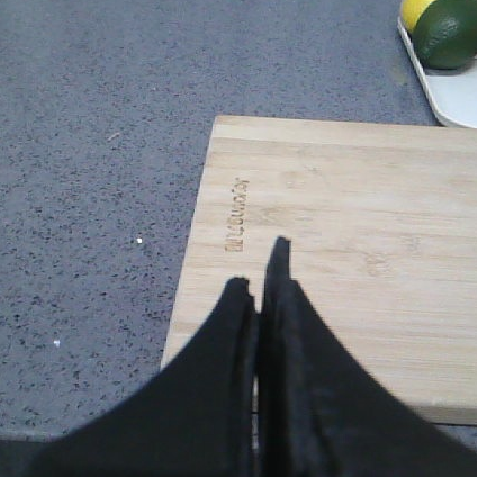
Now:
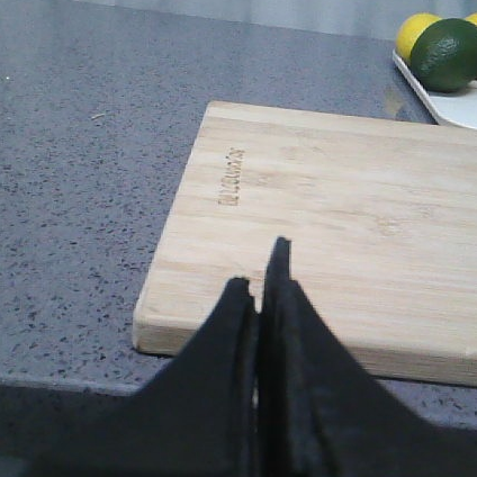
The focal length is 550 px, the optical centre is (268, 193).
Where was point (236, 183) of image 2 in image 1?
[241, 224]
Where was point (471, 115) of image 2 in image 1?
[471, 102]
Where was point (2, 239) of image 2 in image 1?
[43, 294]
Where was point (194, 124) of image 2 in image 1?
[202, 137]
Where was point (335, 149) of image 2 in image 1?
[333, 169]
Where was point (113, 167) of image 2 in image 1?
[131, 200]
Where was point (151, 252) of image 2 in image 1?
[169, 299]
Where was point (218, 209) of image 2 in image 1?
[225, 257]
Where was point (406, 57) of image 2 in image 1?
[410, 32]
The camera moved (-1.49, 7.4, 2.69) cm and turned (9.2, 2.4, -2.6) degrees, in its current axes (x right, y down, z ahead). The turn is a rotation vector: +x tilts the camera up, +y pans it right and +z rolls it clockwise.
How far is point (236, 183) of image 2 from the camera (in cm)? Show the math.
Same point in image 1: (241, 224)
Lens distortion: small
Corrected for the turn = (241, 224) rotated by (-9.2, -2.4, 2.6) degrees = (213, 313)
Disparity in y = 313 - 183 = 130 px
Pixels from centre = 313 - 193 = 120 px
Depth = (focal length × move down - pixels from centre × move ahead) / disparity = (550 × 7.4 - 120 × 2.69) / 130 = (4070 - 322.8) / 130 = 3747.2 / 130 = 28.8 cm
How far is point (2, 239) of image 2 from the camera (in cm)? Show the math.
Same point in image 1: (43, 294)
Lens distortion: small
Corrected for the turn = (43, 294) rotated by (-9.2, -2.4, 2.6) degrees = (-2, 380)
Disparity in y = 380 - 239 = 141 px
Pixels from centre = 380 - 193 = 187 px
Depth = (focal length × move down - pixels from centre × move ahead) / disparity = (550 × 7.4 - 187 × 2.69) / 141 = (4070 - 503.03) / 141 = 3566.97 / 141 = 25.3 cm
